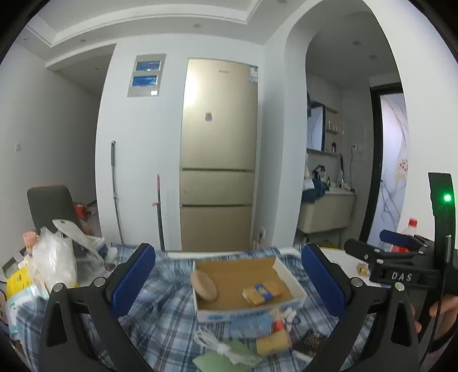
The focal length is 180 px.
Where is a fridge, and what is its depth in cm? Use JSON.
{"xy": [220, 104], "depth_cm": 108.3}
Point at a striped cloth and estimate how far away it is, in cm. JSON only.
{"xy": [159, 324], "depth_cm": 25.3}
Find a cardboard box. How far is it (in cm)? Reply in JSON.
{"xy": [232, 275], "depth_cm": 44.5}
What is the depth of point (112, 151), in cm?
138.9
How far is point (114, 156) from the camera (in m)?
1.422
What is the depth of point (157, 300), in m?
0.298
